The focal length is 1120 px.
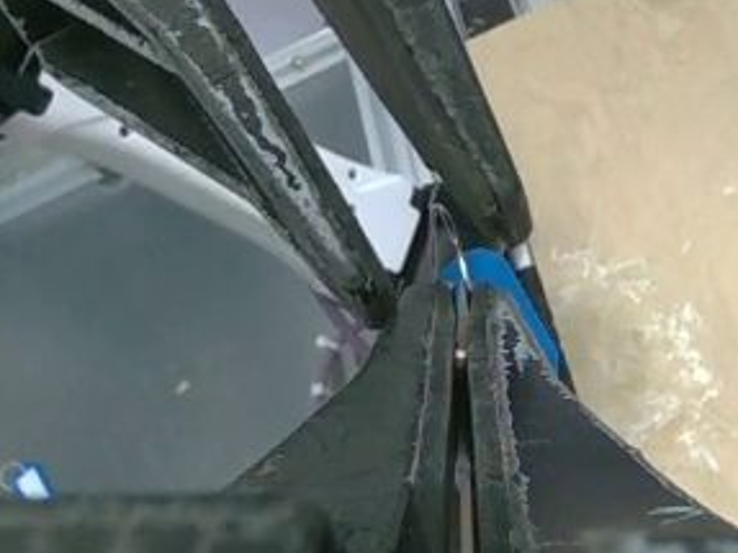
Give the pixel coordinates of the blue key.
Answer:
(487, 266)

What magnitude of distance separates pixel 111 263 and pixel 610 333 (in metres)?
0.399

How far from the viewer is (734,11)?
2.314 ft

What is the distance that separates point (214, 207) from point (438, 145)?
0.441 meters

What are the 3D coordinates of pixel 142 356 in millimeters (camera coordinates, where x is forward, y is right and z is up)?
(821, -158, -55)

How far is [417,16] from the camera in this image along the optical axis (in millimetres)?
130

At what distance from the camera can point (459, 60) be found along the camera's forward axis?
0.132m

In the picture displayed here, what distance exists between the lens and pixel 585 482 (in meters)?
0.082

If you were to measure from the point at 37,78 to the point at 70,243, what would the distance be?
434mm

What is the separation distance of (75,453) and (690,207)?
0.457 metres

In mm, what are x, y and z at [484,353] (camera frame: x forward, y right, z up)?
(114, 12, -8)

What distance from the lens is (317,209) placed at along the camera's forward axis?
13.2 cm

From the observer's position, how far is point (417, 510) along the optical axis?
0.079m

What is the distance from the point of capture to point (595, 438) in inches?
3.63

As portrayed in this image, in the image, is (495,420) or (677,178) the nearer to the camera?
(495,420)

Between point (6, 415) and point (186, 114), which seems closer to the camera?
point (186, 114)

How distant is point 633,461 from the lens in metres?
0.087

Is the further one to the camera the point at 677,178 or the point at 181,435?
the point at 181,435
